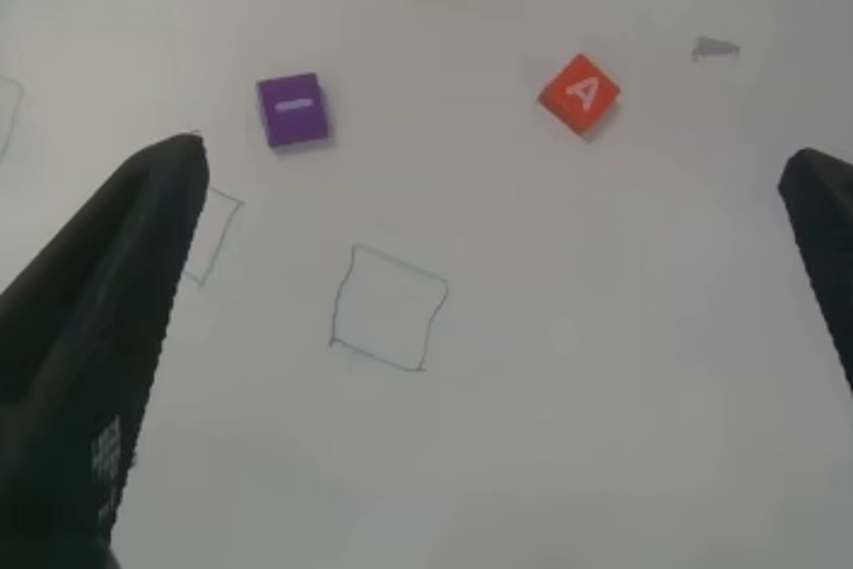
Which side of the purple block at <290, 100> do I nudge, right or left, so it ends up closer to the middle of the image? Left.
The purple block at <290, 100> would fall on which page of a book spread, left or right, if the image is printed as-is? Left.
